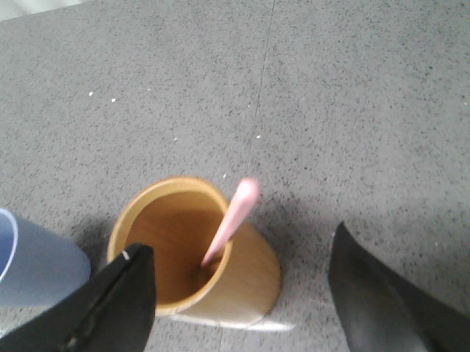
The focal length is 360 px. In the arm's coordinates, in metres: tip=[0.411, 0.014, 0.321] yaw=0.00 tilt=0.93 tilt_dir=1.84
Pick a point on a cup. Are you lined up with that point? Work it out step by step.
Cup: pixel (175, 215)
Spot straight below the gripper: (331, 330)
Error right in the image ≈ -0.088 m
Error up in the image ≈ 0.070 m
Image right, in the arm's axes = (cos(yaw), sin(yaw)) = (cos(0.00), sin(0.00)) = (1.000, 0.000)
Image up, in the arm's axes = (-sin(yaw), cos(yaw)) = (0.000, 1.000)
Move = error right · image right + error up · image up = -0.088 · (1.000, 0.000) + 0.070 · (0.000, 1.000) = (-0.088, 0.070) m
New position = tip + move = (0.411, 0.014) + (-0.088, 0.070) = (0.323, 0.084) m
Distance to move = √((-0.088)² + 0.070²) = 0.112 m
Lined up (within 0.02 m)? 0.112 ≥ 0.02, so no
